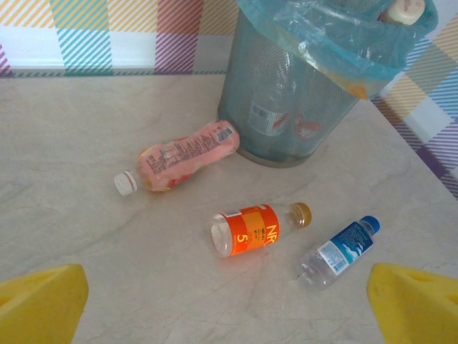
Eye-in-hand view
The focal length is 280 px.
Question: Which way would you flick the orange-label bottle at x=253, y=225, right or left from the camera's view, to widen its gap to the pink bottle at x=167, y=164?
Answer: right

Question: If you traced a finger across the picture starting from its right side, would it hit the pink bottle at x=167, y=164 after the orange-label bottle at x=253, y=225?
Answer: yes

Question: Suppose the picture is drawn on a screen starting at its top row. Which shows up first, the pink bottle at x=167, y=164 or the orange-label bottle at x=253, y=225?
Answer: the pink bottle

